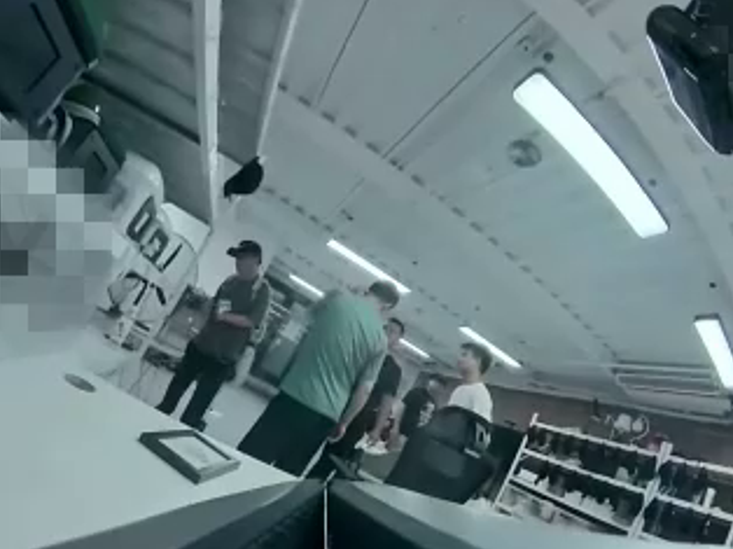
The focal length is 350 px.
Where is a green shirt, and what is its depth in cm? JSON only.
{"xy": [339, 353], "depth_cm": 178.5}
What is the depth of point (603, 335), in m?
3.479
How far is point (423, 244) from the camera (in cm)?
387.1
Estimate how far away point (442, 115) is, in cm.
218.8
